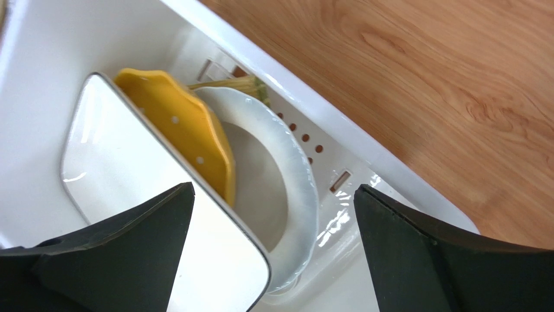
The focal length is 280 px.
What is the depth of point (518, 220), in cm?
27.8
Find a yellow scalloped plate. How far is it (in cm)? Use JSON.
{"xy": [188, 129], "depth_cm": 25.9}
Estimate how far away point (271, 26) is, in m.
0.312
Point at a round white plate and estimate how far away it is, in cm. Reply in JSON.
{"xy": [292, 188], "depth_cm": 24.0}
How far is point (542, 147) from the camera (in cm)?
26.0
